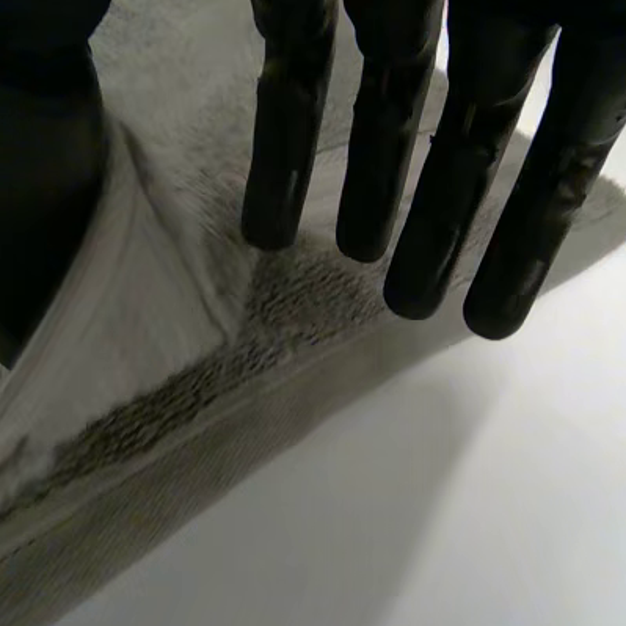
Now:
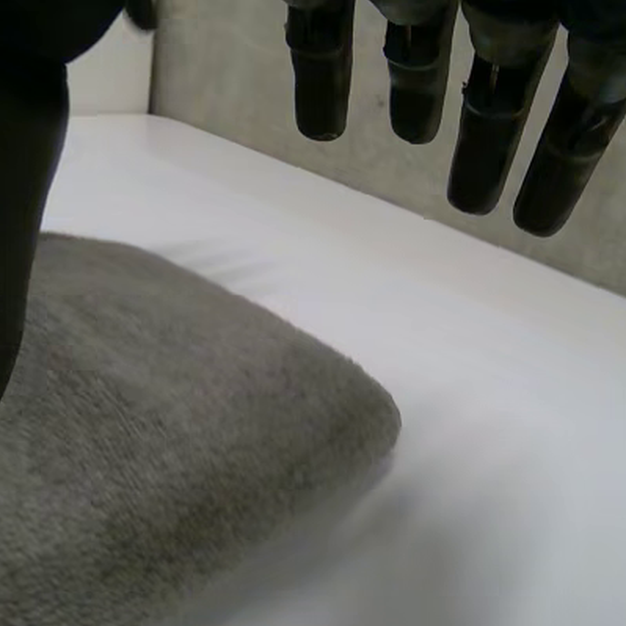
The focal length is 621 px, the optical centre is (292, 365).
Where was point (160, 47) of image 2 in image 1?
out of view
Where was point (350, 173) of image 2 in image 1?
out of view
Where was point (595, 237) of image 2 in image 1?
out of view
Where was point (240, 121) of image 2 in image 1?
out of view
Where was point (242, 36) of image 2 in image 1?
out of view
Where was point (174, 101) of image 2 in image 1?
out of view
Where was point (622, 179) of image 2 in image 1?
out of view
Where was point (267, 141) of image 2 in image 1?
out of view
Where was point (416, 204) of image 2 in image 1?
out of view
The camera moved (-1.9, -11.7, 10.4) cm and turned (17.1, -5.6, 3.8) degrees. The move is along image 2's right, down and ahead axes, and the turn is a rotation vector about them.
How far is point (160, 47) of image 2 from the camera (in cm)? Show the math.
Match in image 1: out of view, so can't triangulate
Depth ≈ 83.9 cm
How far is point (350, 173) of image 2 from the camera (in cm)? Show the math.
Match in image 1: out of view, so can't triangulate
Depth ≈ 71.7 cm
